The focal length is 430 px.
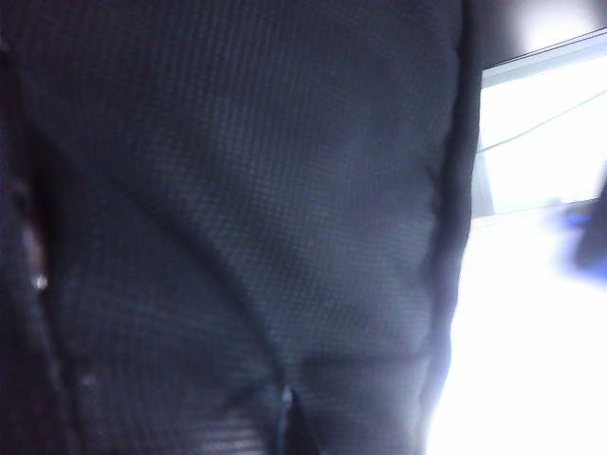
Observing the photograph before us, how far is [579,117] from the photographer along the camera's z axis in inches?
29.81

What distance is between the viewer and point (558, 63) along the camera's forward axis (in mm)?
783

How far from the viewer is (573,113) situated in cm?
76.1

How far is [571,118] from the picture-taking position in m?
0.762

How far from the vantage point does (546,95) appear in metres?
0.785
